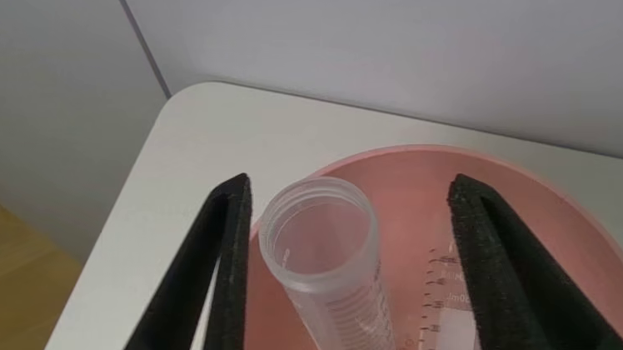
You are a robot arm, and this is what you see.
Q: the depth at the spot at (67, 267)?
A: 1.139 m
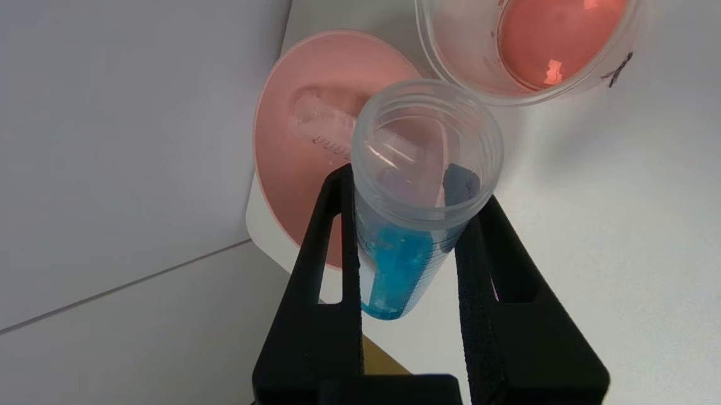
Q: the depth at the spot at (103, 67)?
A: 0.251 m
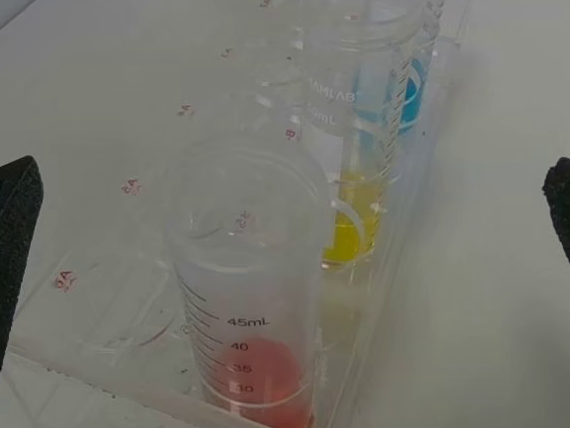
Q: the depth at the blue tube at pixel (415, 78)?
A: 0.253 m
